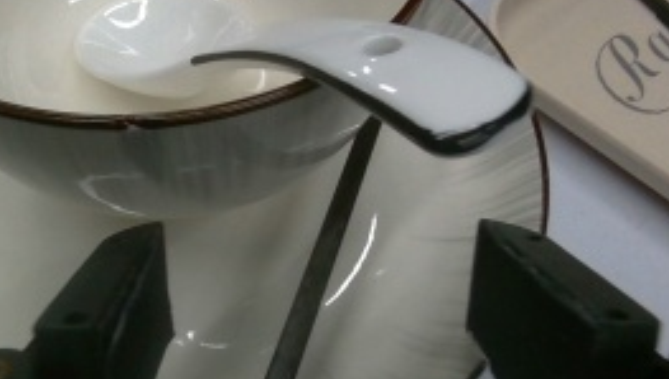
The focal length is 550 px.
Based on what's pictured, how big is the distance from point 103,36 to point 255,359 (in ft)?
0.320

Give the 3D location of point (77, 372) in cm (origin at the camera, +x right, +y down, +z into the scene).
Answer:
(-3.0, 2.1, 6.0)

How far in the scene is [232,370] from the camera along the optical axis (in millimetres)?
129

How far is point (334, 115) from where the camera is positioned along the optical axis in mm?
100

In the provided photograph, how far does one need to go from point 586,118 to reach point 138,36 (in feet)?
0.445

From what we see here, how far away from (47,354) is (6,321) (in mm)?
82

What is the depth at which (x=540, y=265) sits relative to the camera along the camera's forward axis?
8.3 cm

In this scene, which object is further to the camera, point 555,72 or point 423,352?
point 555,72

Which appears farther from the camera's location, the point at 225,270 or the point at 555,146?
the point at 555,146

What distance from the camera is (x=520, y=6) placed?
0.217 meters

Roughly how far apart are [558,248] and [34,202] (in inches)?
5.14

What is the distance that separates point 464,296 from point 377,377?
0.029m

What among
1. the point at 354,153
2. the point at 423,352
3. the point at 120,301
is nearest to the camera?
the point at 120,301

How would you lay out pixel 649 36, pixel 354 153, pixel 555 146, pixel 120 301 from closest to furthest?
pixel 120 301, pixel 354 153, pixel 555 146, pixel 649 36

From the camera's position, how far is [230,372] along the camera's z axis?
0.128 meters

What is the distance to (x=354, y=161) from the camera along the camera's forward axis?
161 millimetres

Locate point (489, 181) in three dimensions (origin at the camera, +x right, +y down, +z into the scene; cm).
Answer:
(4.0, -0.2, 15.2)

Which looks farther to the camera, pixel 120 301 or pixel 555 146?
pixel 555 146

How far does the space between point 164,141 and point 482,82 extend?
0.047 metres

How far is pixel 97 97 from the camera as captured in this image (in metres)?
0.144

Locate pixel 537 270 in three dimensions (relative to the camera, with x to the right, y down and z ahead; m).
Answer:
(0.029, 0.012, 0.083)

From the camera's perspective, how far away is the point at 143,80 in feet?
0.473

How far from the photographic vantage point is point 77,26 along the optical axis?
148 millimetres
